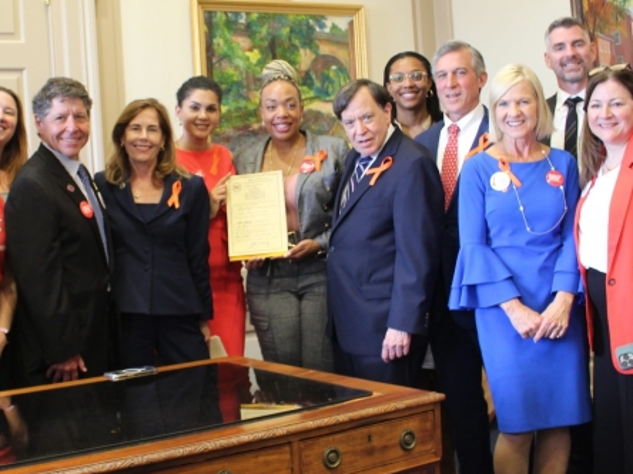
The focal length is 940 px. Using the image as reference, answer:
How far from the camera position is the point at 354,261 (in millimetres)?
3330

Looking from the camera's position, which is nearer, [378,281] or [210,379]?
[210,379]

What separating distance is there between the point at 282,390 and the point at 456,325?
1258 millimetres

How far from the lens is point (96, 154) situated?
208 inches

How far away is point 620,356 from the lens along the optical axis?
3.03 metres

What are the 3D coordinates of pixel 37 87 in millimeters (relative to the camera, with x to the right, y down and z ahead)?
(-1578, -848, 5179)

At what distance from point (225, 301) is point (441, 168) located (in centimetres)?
99

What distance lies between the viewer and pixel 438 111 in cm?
414

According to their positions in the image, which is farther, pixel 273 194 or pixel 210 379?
pixel 273 194

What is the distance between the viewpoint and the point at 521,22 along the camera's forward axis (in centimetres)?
582

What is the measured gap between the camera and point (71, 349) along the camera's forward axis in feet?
9.95

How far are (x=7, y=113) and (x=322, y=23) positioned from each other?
2.99 meters

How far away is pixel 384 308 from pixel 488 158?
0.62 meters

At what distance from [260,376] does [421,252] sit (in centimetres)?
84

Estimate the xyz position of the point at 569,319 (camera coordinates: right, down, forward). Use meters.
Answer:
(0.82, 0.27, 3.12)

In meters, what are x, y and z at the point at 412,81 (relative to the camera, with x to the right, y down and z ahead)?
(0.40, -0.65, 3.93)

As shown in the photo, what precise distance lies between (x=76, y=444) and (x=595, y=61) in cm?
374

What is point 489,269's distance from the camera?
314cm

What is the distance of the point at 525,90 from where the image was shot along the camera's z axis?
3.17 meters

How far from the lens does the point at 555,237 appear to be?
10.5 feet

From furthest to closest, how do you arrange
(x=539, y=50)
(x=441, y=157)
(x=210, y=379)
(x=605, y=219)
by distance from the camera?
(x=539, y=50), (x=441, y=157), (x=605, y=219), (x=210, y=379)

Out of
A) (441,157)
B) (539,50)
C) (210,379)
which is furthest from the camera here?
(539,50)

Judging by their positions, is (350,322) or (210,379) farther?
(350,322)
